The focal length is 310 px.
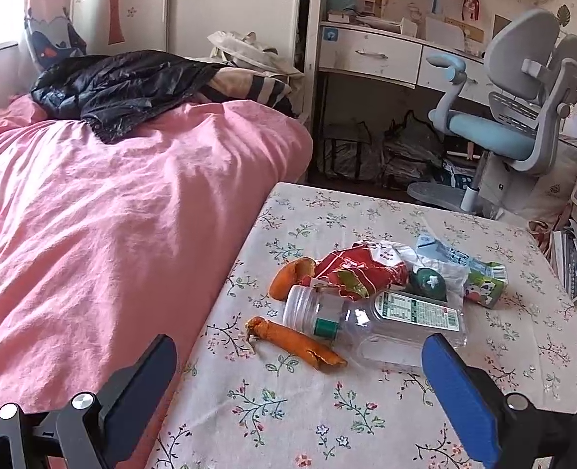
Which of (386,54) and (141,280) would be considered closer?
(141,280)

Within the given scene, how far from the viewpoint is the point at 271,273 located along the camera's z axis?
338 millimetres

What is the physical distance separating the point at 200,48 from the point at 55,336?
4.201 feet

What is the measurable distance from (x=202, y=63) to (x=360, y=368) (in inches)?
33.26

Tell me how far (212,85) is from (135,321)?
0.67 m

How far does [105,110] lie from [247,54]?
0.58m

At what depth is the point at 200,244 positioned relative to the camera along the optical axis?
1.099 feet

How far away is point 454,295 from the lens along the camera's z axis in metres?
0.31

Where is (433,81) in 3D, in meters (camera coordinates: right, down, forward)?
(0.596, -0.646, 1.059)

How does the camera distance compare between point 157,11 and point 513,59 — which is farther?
point 157,11

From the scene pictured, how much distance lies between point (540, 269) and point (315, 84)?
3.475 feet

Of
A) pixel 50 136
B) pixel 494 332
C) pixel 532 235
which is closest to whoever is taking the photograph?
pixel 494 332

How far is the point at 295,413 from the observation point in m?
0.21

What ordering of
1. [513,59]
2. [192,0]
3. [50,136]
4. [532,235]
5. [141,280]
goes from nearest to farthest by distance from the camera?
[141,280] → [50,136] → [513,59] → [532,235] → [192,0]

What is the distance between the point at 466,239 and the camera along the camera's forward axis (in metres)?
0.43

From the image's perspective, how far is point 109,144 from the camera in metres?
0.50

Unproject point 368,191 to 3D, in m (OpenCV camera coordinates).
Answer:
(0.406, -0.219, 1.514)

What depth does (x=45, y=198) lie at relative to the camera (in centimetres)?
30.9

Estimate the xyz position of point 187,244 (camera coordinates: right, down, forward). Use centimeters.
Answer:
(-11.0, 1.0, 32.0)

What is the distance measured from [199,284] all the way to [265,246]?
4.11 inches

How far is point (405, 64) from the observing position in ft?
3.43

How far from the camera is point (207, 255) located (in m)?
0.34

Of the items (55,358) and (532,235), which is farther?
(532,235)
